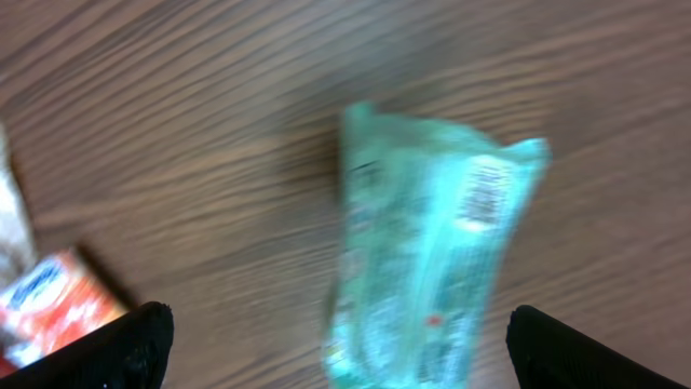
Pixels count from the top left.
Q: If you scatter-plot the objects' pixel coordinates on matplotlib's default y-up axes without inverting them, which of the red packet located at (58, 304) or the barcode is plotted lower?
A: the barcode
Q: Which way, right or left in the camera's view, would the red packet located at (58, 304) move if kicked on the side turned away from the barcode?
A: right
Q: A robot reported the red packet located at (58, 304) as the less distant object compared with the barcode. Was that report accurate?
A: no
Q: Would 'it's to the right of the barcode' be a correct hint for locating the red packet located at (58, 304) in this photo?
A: no
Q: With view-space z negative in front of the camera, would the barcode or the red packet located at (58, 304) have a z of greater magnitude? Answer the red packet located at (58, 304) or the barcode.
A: the red packet
